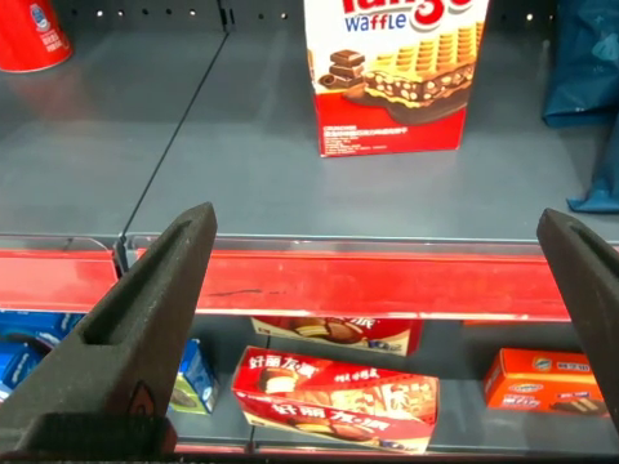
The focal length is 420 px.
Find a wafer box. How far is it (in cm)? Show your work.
Position in the image: (391, 71)
Edges: (311, 78), (473, 78)
Size in the image = 473 - 311 = 162 px
Real size ≈ 10.0 cm
Depth = focal length * real size / size in the image = 420 * 10.0 / 162 = 25.9 cm
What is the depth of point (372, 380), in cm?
50.2
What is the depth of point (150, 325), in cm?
8.0
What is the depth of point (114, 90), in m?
0.365
